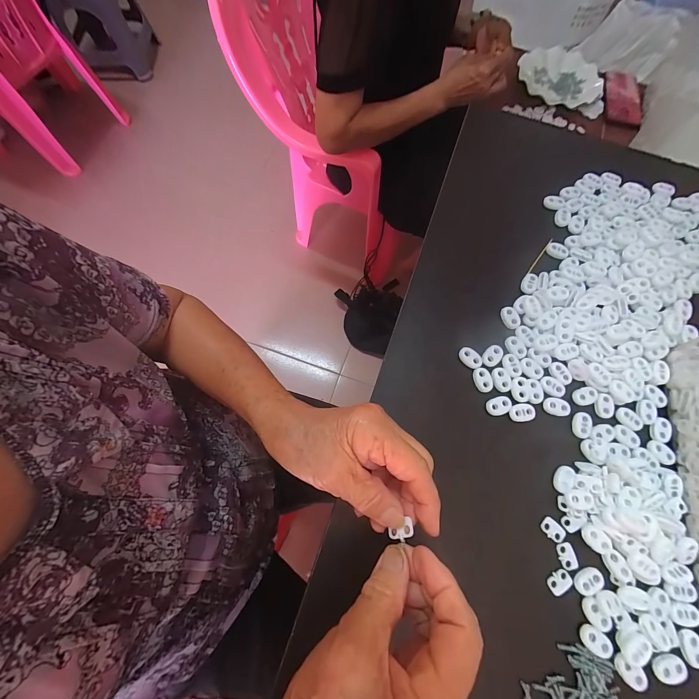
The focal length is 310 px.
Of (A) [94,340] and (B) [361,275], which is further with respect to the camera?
(B) [361,275]

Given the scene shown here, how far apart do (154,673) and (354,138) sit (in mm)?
842

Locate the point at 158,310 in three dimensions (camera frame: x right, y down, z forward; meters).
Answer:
(-0.175, -0.035, 0.284)

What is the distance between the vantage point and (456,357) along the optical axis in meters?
0.294

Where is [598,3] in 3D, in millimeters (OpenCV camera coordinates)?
(812, -1128, 1013)

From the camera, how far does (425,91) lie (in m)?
0.588

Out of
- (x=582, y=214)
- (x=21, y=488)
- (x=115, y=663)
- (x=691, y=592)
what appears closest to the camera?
(x=21, y=488)

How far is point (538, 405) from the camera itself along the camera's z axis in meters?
0.279

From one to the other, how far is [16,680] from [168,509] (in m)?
0.099

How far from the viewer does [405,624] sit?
0.642 feet

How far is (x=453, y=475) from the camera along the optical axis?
0.291 metres

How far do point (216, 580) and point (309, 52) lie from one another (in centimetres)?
128.6

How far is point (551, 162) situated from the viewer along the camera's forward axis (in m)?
0.508

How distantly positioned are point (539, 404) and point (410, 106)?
24.43 inches

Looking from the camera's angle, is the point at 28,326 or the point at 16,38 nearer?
the point at 28,326

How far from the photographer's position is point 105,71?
5.246 ft

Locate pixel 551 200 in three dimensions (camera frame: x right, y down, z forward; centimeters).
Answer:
(22.6, -16.6, 34.6)

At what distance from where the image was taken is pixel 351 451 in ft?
0.628

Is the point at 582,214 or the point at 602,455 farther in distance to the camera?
the point at 582,214

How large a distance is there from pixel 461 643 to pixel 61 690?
21.3cm

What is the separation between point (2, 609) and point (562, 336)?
0.407m

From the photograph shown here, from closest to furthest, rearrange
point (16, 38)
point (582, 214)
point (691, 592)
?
point (691, 592) → point (582, 214) → point (16, 38)

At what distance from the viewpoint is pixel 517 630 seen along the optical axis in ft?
0.778
